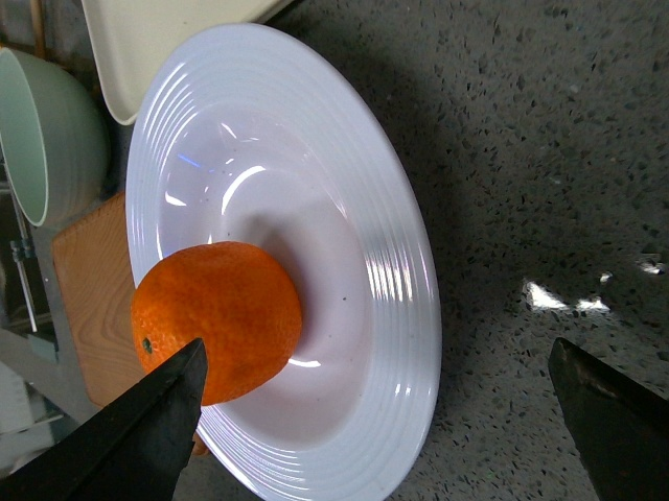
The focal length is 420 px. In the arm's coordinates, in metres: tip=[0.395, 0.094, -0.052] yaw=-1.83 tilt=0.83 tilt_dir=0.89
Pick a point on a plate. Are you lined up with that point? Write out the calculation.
Plate: pixel (402, 262)
Going straight down, the gripper lands at: (436, 317)
Gap right in the picture ≈ -0.013 m
Gap up in the picture ≈ 0.014 m
Picture right, in the arm's axes = (cos(yaw), sin(yaw)) = (cos(-1.83), sin(-1.83)) = (-0.256, -0.967)
Picture up, in the arm's axes = (-sin(yaw), cos(yaw)) = (0.967, -0.256)
Move = gap right × picture right + gap up × picture up = -0.013 × (-0.256, -0.967) + 0.014 × (0.967, -0.256) = (0.017, 0.009) m
Target = tip + move = (0.395, 0.094) + (0.017, 0.009) = (0.412, 0.103) m
Distance to move = √(0.017² + 0.009²) = 0.019 m
Lined up (within 0.02 m)? 0.019 < 0.02, so yes
